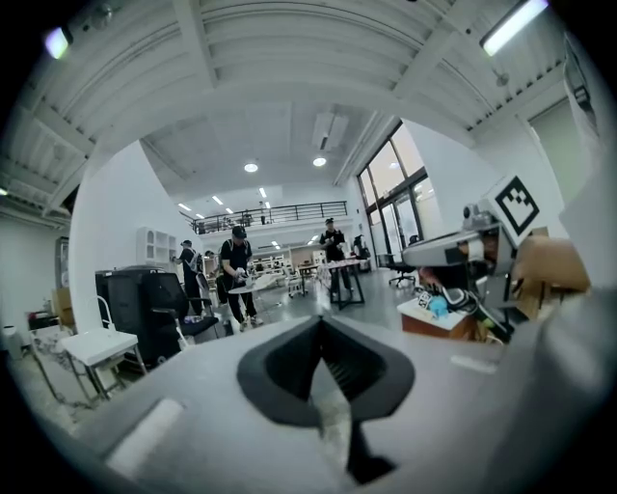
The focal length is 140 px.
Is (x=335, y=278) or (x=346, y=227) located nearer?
(x=335, y=278)

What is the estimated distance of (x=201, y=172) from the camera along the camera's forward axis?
5.243 metres

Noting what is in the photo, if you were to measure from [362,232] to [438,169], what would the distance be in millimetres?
3962

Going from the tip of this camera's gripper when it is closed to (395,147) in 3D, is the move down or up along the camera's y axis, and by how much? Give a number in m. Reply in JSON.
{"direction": "up", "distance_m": 3.194}

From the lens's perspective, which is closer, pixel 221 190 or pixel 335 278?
pixel 335 278

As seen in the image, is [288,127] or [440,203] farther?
[288,127]

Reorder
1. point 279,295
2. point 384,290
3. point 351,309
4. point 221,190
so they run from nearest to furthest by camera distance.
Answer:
point 351,309 < point 384,290 < point 279,295 < point 221,190

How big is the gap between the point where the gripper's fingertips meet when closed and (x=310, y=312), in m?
2.633

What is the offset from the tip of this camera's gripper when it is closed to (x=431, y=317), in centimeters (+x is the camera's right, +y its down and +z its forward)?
(67.0, 38.1, 55.5)

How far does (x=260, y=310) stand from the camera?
9.302 feet

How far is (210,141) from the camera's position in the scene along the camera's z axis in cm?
411.1

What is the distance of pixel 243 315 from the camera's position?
6.894ft

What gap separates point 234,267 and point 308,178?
627.1cm

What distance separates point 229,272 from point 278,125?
17.308 feet

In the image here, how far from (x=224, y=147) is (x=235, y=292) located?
5940mm

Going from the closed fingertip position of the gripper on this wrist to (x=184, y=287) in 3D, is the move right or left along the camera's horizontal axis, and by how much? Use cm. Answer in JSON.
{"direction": "left", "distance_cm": 286.6}

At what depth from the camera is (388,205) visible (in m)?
4.943

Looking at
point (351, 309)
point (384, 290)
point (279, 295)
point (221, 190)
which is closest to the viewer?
point (351, 309)

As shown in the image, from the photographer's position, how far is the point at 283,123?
427.7 cm

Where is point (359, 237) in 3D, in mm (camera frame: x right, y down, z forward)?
(1879, -266, 6121)

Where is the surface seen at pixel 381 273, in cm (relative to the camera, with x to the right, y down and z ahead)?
(241.2, 108.6, 502.4)

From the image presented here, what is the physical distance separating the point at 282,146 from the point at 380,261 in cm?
625.1

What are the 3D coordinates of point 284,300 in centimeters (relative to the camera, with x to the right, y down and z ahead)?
(-76.3, 141.4, 345.4)

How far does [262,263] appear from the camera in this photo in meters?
6.489

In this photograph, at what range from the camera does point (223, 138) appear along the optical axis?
418.6 centimetres

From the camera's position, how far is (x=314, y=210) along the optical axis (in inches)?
267.24

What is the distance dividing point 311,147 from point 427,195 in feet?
15.337
